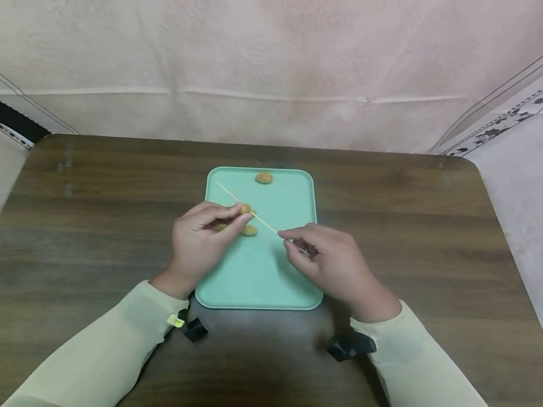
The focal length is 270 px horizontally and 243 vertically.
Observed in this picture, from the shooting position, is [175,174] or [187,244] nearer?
[187,244]

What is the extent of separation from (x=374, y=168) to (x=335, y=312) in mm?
361

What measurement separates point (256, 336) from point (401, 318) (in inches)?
8.85

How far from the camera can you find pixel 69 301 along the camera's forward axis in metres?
0.420

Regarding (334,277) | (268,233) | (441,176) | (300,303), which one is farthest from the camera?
(441,176)

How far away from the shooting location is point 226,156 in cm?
60.3

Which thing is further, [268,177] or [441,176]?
[441,176]

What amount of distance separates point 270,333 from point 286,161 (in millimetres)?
383

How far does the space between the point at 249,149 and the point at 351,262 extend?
0.384 m

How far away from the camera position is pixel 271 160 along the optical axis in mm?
608

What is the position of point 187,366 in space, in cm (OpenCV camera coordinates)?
(-12.9, 27.9, 40.6)

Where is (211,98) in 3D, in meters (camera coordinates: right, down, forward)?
(-0.108, -0.207, 0.474)

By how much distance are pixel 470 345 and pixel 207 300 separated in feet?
1.482

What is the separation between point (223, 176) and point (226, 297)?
10.55 inches

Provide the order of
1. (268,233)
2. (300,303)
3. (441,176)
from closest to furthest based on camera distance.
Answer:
(300,303) → (268,233) → (441,176)

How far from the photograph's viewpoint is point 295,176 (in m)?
0.576

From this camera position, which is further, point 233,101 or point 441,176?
point 441,176

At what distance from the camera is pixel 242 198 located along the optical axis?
21.74 inches

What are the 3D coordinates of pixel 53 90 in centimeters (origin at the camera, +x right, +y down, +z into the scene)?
(-36.0, -20.7, 42.1)

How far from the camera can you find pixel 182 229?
1.222ft

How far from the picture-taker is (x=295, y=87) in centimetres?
44.1

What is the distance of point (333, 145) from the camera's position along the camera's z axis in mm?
626

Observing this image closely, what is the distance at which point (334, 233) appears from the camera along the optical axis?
0.367 metres
